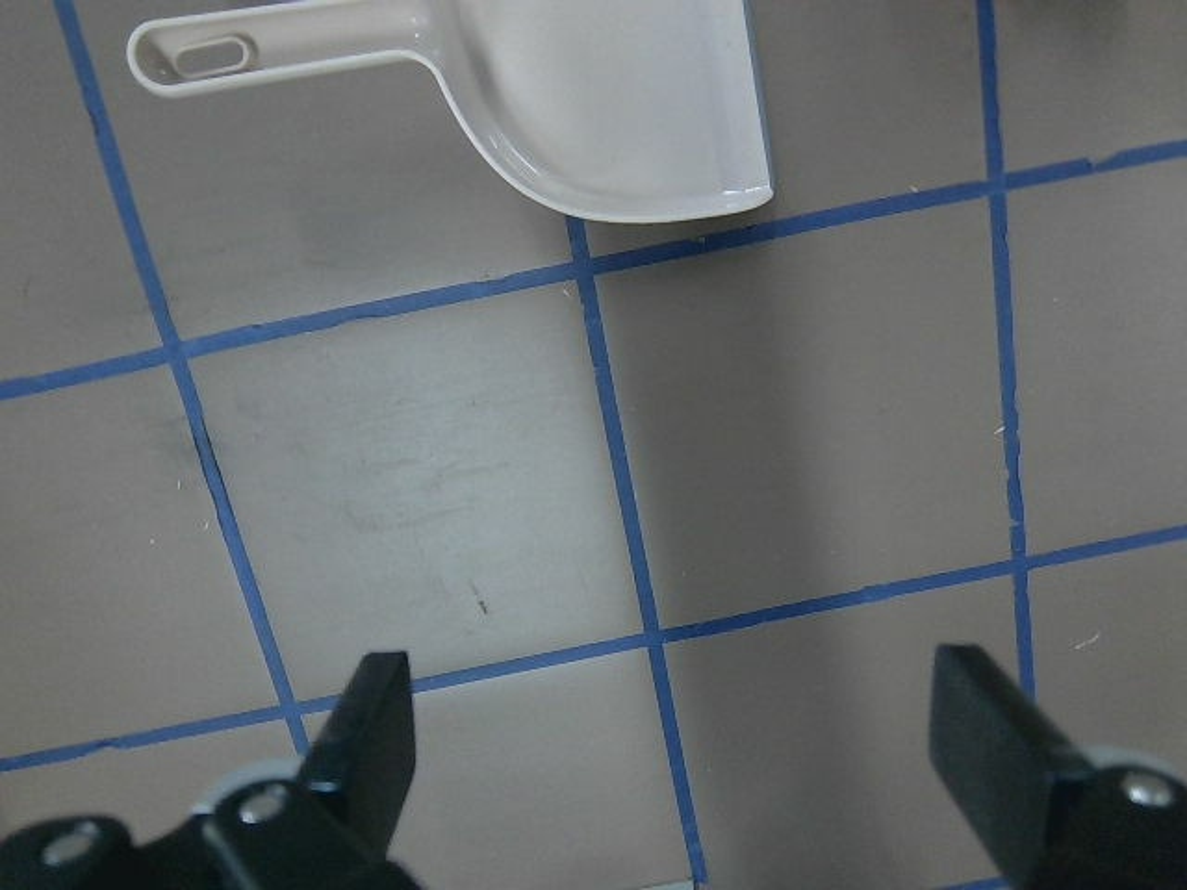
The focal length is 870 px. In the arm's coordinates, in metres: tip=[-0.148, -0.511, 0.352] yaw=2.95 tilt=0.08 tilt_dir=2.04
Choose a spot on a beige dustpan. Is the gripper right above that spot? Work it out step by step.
Beige dustpan: pixel (594, 95)
Spot straight below the gripper: (611, 346)
Gap right in the picture: about -0.007 m
Gap up in the picture: about 0.135 m
Picture right, in the arm's axes = (cos(yaw), sin(yaw)) = (cos(2.95), sin(2.95)) = (-0.982, 0.190)
Picture up, in the arm's axes = (-sin(yaw), cos(yaw)) = (-0.190, -0.982)
Move = gap right * picture right + gap up * picture up = -0.007 * (-0.982, 0.190) + 0.135 * (-0.190, -0.982) = (-0.019, -0.134) m
Goal = tip + move = (-0.148, -0.511) + (-0.019, -0.134) = (-0.167, -0.645) m
Length of the move = sqrt((-0.019)^2 + (-0.134)^2) = 0.135 m
Lined up (within 0.02 m)? 0.135 >= 0.02, so no
